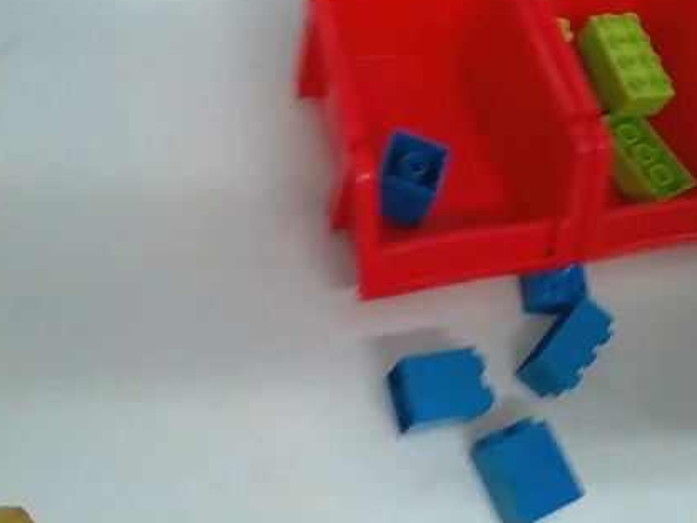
- distant one of the point at <243, 398>, the point at <146, 131>: point at <146, 131>
- depth at the point at <208, 517> (centimeters): 29.4
- the point at <151, 99> distance to camera (centimeters): 38.7
